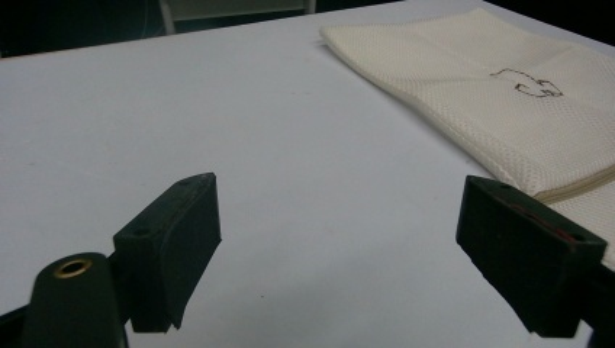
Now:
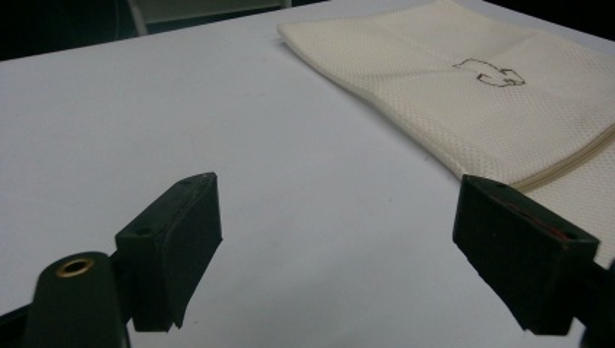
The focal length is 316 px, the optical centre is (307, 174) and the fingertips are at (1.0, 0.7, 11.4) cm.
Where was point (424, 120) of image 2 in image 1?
[466, 125]
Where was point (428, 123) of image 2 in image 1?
[471, 128]
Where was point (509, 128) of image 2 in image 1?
[549, 137]
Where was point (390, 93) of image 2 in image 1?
[433, 98]
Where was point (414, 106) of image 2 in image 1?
[456, 111]
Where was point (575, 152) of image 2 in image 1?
[614, 163]
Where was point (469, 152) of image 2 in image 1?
[512, 157]
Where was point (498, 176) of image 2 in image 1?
[541, 181]
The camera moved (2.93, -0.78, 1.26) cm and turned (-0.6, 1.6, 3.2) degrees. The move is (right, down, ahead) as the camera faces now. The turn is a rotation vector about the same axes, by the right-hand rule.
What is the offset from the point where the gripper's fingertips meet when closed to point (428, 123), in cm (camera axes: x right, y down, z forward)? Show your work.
Same point in image 1: (471, 128)
Lens distortion: small
Without the rotation = (471, 128) rotated by (0.6, -1.6, -3.2) degrees = (457, 117)
Disparity in x = 457 - 428 = 29 px
Pixels from centre = 457 - 307 = 150 px
Depth = (focal length * move right - pixels from centre * move ahead) / disparity = (316 * 2.93 - 150 * 1.26) / 29 = (925.88 - 189) / 29 = 736.88 / 29 = 25.4 cm
Right of the camera = (x - centre x) * depth / focal length = (428 - 307) * 25.4 / 316 = 9.7 cm
Down from the camera = (y - centre y) * depth / focal length = (123 - 174) * 25.4 / 316 = -4.1 cm
From the fingertips = (right, down, depth) - fingertips = (9.7, -4.1, 25.4) - (1.0, 0.7, 11.4) = (8.7, -4.8, 14.0) cm
Is that point where the fingertips would close? no
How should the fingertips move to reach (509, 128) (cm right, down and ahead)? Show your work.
Same point in image 1: (549, 137)
Lens distortion: small
Without the rotation = (549, 137) rotated by (0.6, -1.6, -3.2) degrees = (533, 121)
Disparity in x = 533 - 509 = 24 px
Pixels from centre = 533 - 307 = 226 px
Depth = (focal length * move right - pixels from centre * move ahead) / disparity = (316 * 2.93 - 226 * 1.26) / 24 = (925.88 - 284.76) / 24 = 641.12 / 24 = 26.7 cm
Right of the camera ≈ 17.3 cm
Down from the camera ≈ -3.9 cm
From the fingertips = (right, down, depth) - fingertips = (17.3, -3.9, 26.7) - (1.0, 0.7, 11.4) = (16.3, -4.6, 15.3) cm
Is that point where the fingertips would close? no
